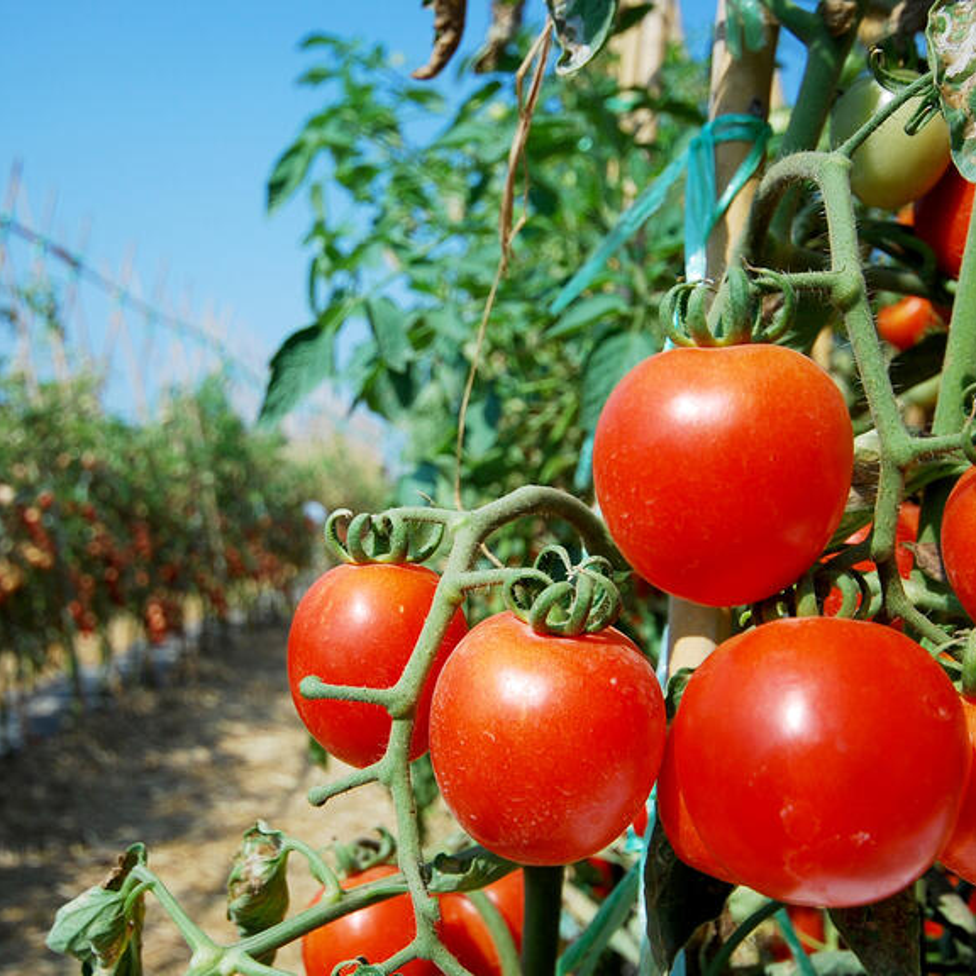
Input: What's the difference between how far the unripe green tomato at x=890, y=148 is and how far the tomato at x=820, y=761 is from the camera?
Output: Roughly 96 mm farther from the camera.
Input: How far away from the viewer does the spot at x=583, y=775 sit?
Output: I'd say 240 mm.
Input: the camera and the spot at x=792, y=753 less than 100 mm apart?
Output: Nope.
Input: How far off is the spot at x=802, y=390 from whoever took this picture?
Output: 235 mm, roughly.
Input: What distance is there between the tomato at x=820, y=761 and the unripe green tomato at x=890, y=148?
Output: The distance is about 184 mm.
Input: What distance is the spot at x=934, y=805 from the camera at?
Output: The spot at x=934, y=805 sits about 223 mm away.
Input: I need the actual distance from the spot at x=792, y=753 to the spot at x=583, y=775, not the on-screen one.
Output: About 42 mm.
